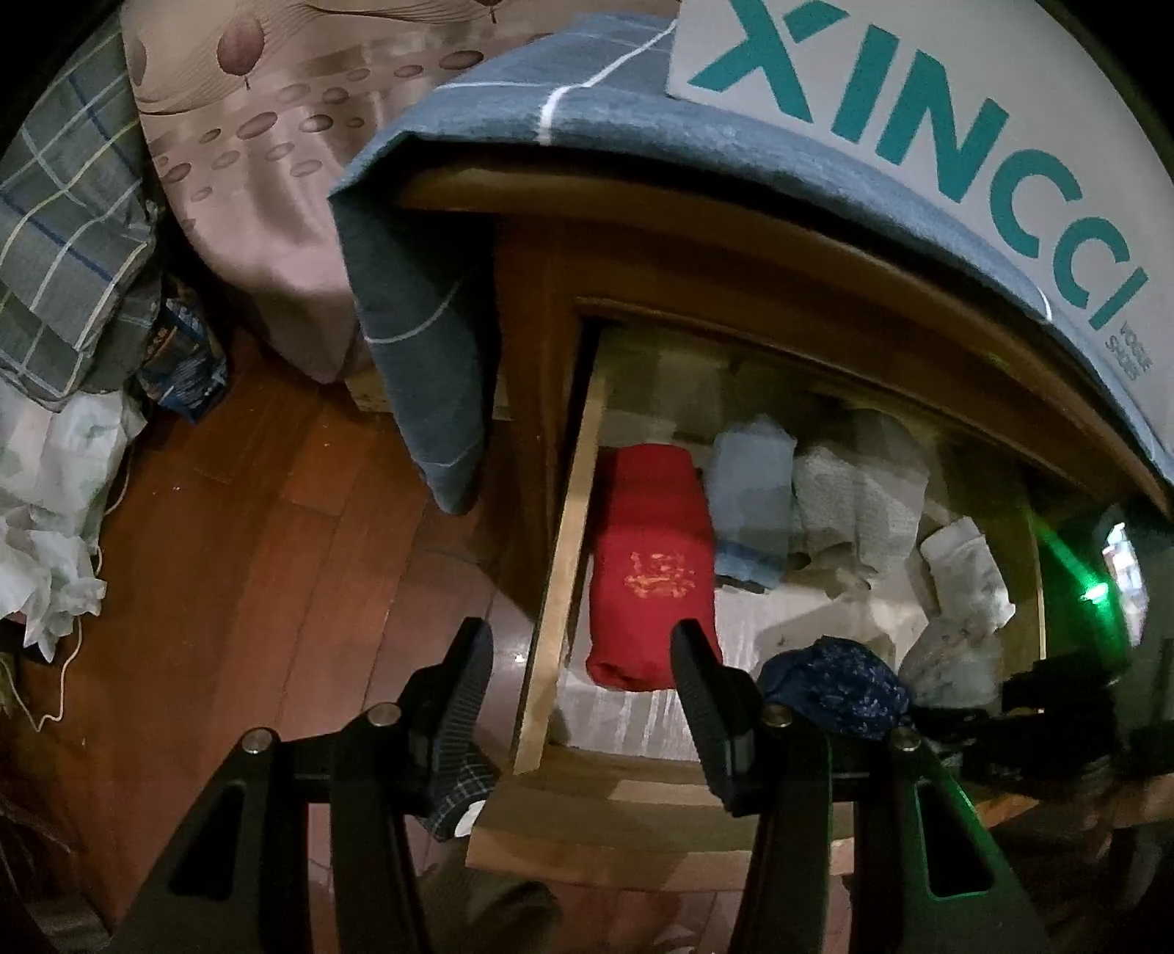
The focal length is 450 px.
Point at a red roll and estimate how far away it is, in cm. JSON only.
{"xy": [654, 531], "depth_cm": 22.4}
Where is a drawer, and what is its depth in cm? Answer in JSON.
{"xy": [580, 813], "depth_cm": 13.3}
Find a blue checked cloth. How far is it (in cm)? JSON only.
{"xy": [422, 269], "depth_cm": 13.1}
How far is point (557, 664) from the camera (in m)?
0.179
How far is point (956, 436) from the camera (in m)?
0.314
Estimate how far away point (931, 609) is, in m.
0.263
